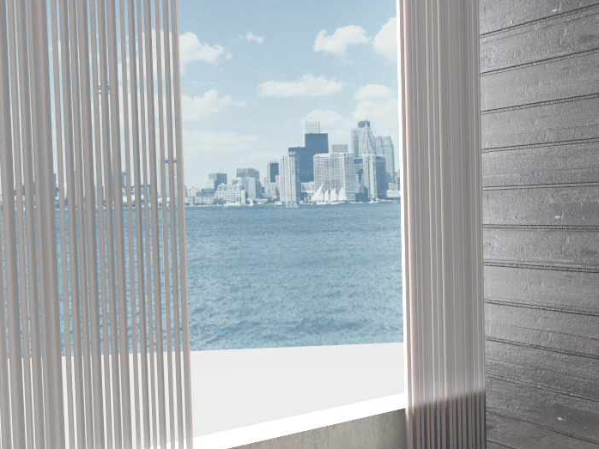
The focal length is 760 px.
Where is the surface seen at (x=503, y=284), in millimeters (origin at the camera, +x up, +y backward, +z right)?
(-197, -2480, 669)

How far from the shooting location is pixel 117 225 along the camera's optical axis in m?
2.33

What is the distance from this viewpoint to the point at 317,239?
104 feet

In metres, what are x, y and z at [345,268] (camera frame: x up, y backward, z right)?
(-1.84, -31.92, 1.93)

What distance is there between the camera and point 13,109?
2.16m

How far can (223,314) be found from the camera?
104 ft

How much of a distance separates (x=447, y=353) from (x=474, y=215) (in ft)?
1.92

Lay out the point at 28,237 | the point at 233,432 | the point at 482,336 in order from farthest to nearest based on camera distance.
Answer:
1. the point at 482,336
2. the point at 233,432
3. the point at 28,237

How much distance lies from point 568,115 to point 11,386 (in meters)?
1.80

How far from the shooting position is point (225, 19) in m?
31.4

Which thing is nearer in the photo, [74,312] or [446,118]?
[74,312]

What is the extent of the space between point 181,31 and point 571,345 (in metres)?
30.7

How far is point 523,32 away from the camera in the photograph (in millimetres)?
2378

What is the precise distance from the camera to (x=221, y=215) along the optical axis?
104 feet

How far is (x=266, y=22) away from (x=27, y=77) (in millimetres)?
30322

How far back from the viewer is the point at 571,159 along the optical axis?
2.24m

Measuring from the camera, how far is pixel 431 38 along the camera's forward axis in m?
3.03

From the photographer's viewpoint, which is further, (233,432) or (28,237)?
(233,432)

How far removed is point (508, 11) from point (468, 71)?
0.72m

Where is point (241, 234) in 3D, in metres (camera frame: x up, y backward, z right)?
(-0.43, -31.66, -2.40)

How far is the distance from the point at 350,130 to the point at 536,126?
29690 mm

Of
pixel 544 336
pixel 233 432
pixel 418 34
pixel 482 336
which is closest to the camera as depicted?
pixel 544 336
